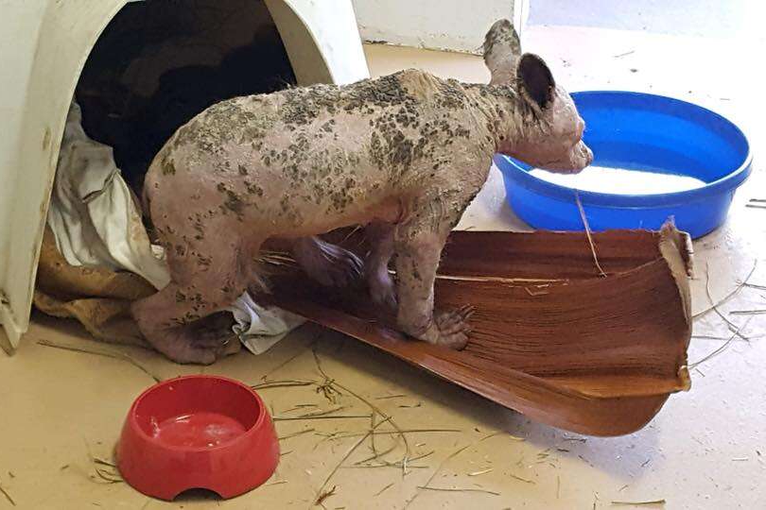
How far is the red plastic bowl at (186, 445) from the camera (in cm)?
182.8
